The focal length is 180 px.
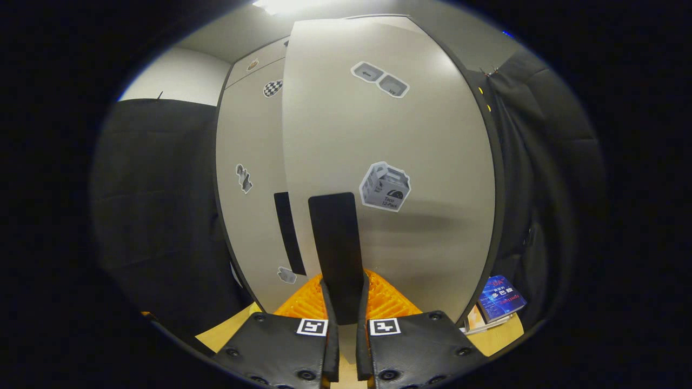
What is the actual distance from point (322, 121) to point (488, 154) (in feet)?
0.563

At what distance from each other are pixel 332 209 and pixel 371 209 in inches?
1.61

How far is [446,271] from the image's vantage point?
0.488 ft

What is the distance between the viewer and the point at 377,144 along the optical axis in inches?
5.67

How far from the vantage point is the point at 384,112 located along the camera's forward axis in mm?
138

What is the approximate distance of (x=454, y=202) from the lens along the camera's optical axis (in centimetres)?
14.1

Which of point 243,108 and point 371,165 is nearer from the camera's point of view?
point 371,165

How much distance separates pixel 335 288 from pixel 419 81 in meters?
0.239

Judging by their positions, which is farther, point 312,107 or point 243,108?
point 243,108

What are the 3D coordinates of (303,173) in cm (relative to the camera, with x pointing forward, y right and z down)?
(15.2, -4.0, -2.5)

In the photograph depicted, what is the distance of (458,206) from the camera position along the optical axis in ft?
0.460

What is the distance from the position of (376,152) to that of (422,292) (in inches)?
6.78

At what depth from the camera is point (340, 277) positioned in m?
0.126

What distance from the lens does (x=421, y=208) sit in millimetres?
146

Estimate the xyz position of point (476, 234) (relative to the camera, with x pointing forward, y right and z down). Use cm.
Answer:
(14.0, 13.1, 4.1)

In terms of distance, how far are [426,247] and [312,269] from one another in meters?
0.113

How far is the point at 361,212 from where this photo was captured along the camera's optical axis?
0.492 feet

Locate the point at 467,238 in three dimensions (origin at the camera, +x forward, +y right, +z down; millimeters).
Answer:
(141, 120, 45)

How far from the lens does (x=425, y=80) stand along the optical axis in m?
0.132

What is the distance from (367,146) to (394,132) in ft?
0.093
